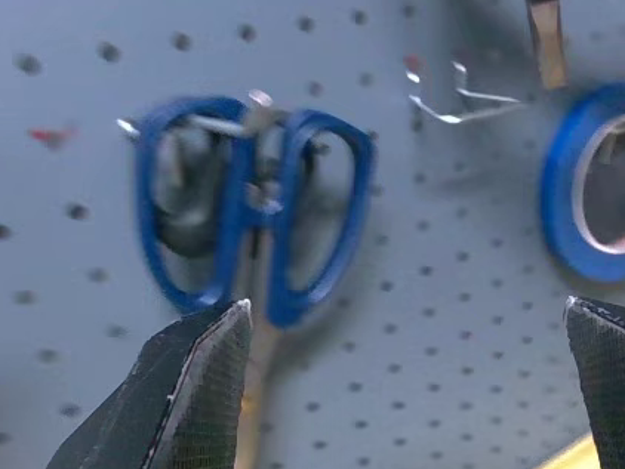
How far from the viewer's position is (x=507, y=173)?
29.4 cm

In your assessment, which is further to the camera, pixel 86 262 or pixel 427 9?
pixel 427 9

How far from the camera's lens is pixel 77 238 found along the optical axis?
0.22 meters

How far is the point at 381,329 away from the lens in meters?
0.29

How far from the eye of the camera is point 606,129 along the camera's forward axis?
0.30m

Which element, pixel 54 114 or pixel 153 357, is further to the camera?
pixel 54 114

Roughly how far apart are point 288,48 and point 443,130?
82 mm

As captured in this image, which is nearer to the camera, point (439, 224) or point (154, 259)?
point (154, 259)

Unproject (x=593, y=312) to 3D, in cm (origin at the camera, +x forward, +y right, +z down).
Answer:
(9.5, 4.8, 1.3)

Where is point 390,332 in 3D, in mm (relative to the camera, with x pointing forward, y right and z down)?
(296, 40, 51)

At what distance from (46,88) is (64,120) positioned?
0.01m

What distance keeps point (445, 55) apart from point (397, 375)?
164mm

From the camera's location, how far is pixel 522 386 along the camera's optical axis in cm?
35.5

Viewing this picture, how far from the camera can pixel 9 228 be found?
0.21 meters

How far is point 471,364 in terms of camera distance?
32.9 cm

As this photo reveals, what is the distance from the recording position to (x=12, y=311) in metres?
0.22

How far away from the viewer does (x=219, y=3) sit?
0.23 metres

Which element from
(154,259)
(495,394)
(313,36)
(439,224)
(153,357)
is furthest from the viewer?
(495,394)

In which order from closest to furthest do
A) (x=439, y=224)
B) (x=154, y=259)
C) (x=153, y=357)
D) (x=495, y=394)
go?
(x=153, y=357), (x=154, y=259), (x=439, y=224), (x=495, y=394)

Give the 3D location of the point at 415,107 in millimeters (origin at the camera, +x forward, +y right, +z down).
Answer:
(261, 46, -57)

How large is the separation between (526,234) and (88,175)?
0.725 feet

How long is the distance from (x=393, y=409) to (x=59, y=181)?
0.668 feet

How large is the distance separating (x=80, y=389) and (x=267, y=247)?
98mm
